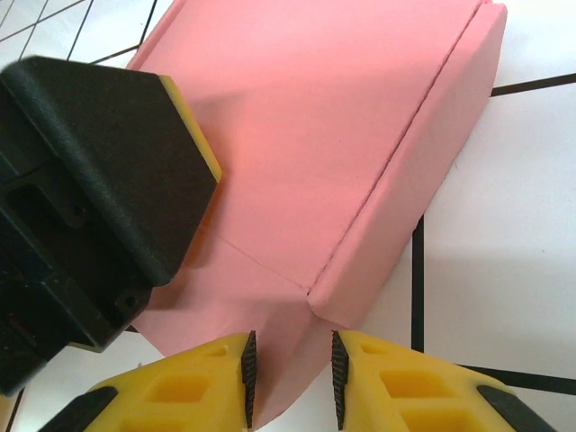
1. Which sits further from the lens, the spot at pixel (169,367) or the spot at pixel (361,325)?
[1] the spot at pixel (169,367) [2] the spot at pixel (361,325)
2
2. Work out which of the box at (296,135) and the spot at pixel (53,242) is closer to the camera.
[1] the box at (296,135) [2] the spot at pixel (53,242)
2
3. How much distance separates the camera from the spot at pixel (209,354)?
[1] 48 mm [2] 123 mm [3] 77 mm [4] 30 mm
3
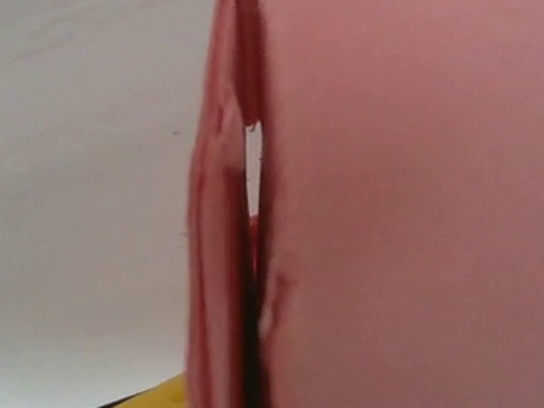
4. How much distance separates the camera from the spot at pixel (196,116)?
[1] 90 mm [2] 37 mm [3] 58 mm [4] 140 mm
4
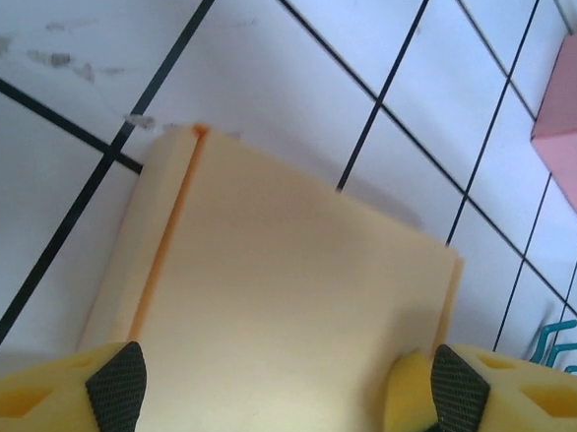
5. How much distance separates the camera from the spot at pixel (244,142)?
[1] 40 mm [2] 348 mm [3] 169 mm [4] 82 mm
3
